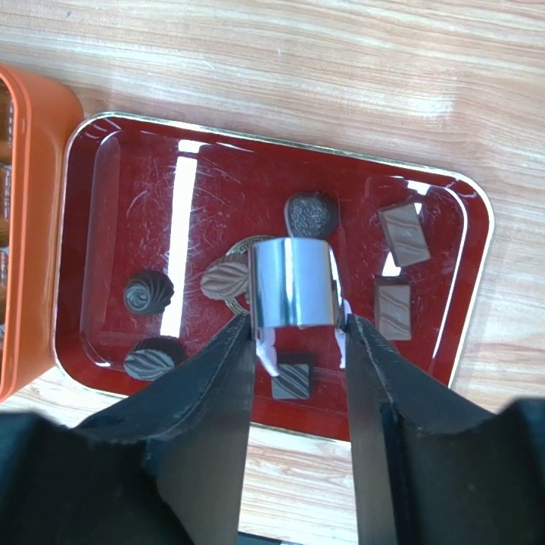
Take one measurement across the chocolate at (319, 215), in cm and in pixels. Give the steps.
Real size ≈ 3.1 cm
Edge pixels: (284, 213), (339, 217)
Apparent size = √((339 − 284)² + (217 − 213)²) = 55 px
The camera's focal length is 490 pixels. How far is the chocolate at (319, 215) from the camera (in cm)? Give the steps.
Distance = focal length × real size ÷ apparent size = 490 × 3.1 ÷ 55 = 27.6 cm
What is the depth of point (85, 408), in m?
0.325
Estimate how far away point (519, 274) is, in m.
0.285
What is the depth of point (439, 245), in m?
0.282
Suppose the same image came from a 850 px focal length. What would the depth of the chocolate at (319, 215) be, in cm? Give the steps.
Distance = focal length × real size ÷ apparent size = 850 × 3.1 ÷ 55 = 47.9 cm
